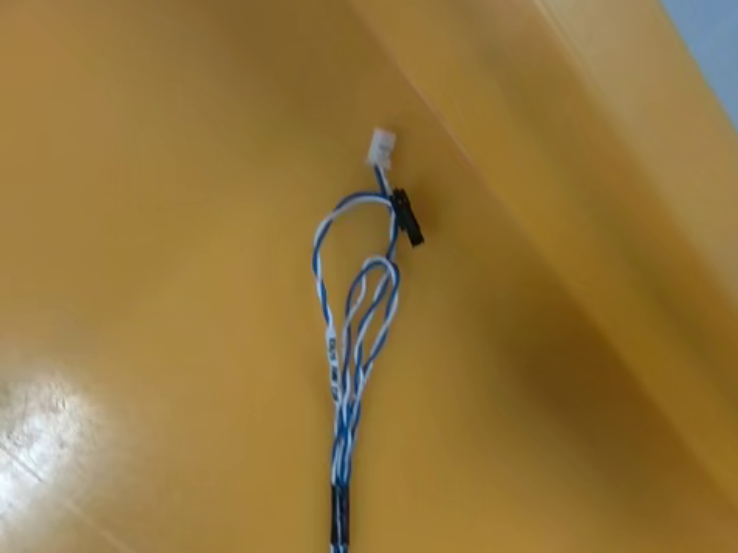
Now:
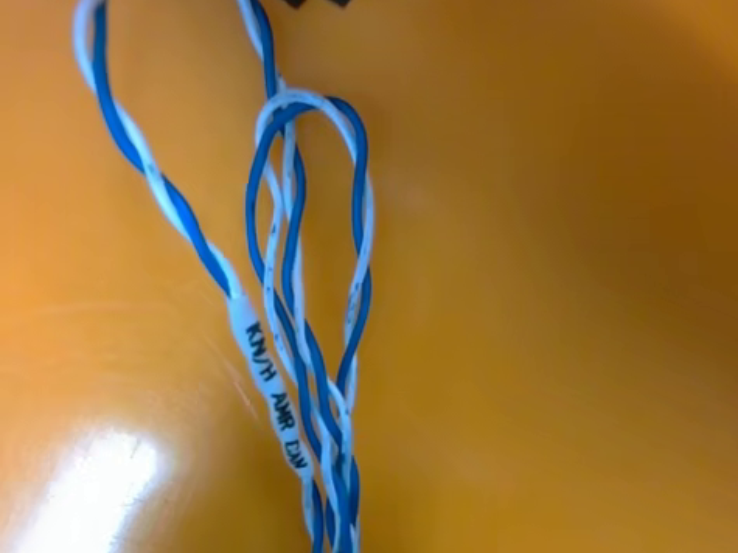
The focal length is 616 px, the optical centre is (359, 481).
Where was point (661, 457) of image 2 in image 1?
[513, 438]
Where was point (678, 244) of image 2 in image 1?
[539, 347]
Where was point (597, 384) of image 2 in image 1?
[493, 397]
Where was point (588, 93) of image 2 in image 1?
[516, 276]
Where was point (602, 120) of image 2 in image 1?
[519, 288]
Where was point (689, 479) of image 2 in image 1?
[523, 451]
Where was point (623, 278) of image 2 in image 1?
[514, 354]
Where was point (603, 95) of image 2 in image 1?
[522, 279]
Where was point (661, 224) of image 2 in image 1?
[534, 336]
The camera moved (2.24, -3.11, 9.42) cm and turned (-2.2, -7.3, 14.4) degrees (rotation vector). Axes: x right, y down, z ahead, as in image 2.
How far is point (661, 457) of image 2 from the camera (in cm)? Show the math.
Same point in image 1: (513, 438)
Lens distortion: small
With the camera's turn undone = (513, 438) rotated by (2.2, 7.3, -14.4) degrees = (580, 363)
Disparity in y = 363 - 457 = -94 px
Pixels from centre = 363 - 481 = -118 px
Depth = (focal length × move down - pixels from centre × move ahead) / disparity = (616 × (-3.11) - (-118) × 9.42) / (-94) = (-1915.76 - (-1111.56)) / (-94) = -804.2 / (-94) = 8.6 cm
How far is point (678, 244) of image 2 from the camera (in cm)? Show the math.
Same point in image 1: (539, 347)
Lens distortion: small
With the camera's turn undone = (539, 347) rotated by (2.2, 7.3, -14.4) degrees = (584, 263)
Disparity in x = 584 - 678 = -94 px
Pixels from centre = 584 - 359 = 225 px
Depth = (focal length × move right - pixels from centre × move ahead) / disparity = (616 × 2.24 - 225 × 9.42) / (-94) = (1379.84 - 2119.5) / (-94) = -739.66 / (-94) = 7.9 cm
